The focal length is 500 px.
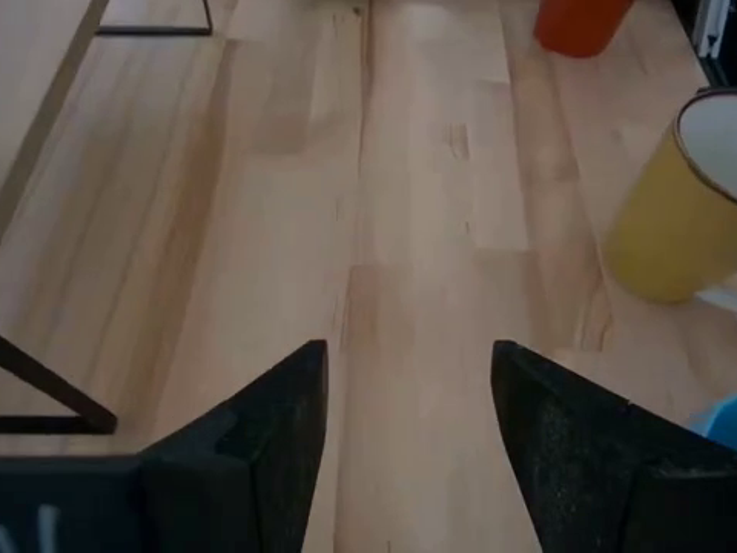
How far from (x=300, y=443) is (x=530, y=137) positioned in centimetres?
41.3

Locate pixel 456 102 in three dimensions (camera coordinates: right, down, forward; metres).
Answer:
(0.080, -0.159, 0.454)

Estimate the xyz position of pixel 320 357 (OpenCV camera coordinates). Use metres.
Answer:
(-0.009, 0.016, 0.097)

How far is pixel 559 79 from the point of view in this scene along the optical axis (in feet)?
1.555

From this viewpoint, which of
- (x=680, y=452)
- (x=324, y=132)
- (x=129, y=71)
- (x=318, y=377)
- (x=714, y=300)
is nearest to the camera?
(x=680, y=452)

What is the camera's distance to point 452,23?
0.514 metres

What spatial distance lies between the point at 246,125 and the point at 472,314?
0.253 m

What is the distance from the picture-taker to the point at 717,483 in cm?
4.7

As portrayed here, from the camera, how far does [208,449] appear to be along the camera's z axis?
0.200 feet

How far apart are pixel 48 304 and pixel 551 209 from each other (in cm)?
37.6

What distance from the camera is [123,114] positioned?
438mm

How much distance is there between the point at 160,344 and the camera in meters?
0.328

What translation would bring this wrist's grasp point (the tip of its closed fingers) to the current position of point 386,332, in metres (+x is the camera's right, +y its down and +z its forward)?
(0.001, 0.018, 0.228)

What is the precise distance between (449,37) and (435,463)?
0.412m

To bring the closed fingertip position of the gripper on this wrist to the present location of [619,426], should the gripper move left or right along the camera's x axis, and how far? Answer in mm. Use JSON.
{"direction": "right", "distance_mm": 23}

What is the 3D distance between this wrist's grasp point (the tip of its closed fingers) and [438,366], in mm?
223

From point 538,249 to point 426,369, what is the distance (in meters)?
0.131

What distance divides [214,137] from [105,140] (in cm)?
9.2

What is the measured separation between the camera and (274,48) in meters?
0.486

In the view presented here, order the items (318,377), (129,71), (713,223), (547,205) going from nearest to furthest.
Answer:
(318,377)
(713,223)
(547,205)
(129,71)

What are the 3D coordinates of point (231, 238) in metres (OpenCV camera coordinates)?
(-0.102, -0.028, 0.371)

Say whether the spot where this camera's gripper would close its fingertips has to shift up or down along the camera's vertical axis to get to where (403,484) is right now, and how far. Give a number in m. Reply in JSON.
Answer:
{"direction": "down", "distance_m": 0.101}

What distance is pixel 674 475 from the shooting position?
0.177 feet

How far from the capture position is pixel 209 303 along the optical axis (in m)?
0.344

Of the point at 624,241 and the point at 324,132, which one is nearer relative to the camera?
the point at 624,241

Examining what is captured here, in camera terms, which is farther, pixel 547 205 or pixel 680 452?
pixel 547 205

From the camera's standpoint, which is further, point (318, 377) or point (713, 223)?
point (713, 223)
